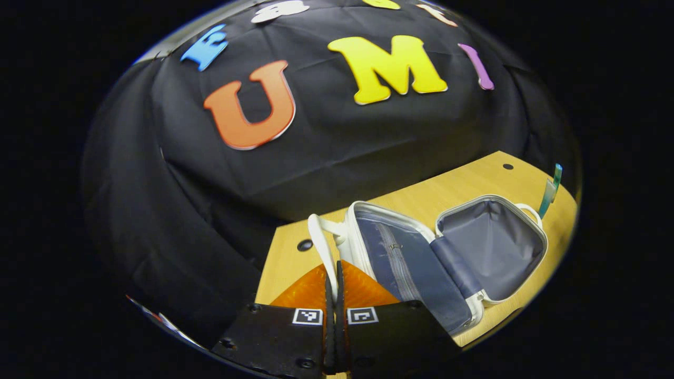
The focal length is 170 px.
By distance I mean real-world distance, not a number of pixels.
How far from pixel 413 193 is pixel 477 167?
33.6 cm

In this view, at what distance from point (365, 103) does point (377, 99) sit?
4.0 cm

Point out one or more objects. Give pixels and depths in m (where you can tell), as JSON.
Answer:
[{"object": "teal tube", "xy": [551, 192]}, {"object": "wooden table", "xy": [463, 184], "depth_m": 0.444}, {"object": "white suitcase", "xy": [421, 252]}]

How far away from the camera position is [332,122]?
1.361ft

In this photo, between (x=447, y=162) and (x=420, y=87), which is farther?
(x=447, y=162)

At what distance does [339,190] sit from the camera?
504 mm

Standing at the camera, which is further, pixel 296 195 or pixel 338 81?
pixel 296 195

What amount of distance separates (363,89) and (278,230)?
22.00 inches

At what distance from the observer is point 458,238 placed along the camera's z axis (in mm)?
278

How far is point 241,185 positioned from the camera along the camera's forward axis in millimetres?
460

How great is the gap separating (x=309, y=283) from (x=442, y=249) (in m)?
0.249

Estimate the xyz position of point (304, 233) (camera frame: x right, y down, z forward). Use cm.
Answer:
(-9.5, 13.8, 48.3)

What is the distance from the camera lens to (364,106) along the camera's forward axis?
0.398 meters

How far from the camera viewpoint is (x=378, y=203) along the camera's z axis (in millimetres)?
502

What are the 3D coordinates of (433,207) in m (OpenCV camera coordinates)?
(0.270, 0.047, 0.410)

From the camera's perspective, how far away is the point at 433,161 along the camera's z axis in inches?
19.52

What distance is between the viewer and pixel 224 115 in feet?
1.189
